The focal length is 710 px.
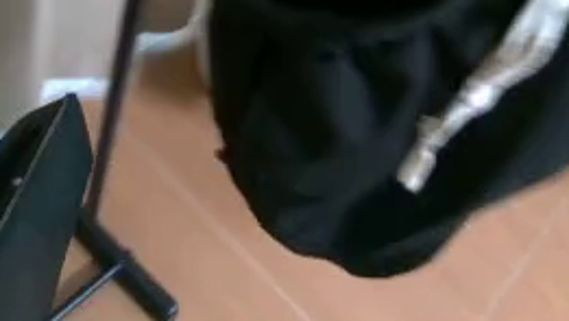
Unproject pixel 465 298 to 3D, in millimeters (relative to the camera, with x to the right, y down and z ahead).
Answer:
(338, 256, 1318)

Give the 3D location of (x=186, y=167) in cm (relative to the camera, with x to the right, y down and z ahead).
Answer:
(-17.7, 1.1, 129.3)

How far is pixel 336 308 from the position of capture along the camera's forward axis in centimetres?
123.1

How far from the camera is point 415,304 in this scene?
1282mm

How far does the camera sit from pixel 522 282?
137.3 centimetres

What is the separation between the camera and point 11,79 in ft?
3.458

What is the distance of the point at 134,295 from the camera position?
3.732 ft

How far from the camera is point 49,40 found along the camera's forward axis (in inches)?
46.20

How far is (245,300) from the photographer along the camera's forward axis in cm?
118.9

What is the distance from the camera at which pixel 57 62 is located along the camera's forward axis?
122.7 cm

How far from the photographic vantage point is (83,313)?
3.614ft

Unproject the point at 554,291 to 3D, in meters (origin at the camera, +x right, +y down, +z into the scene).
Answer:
(0.535, 0.259, 1.388)
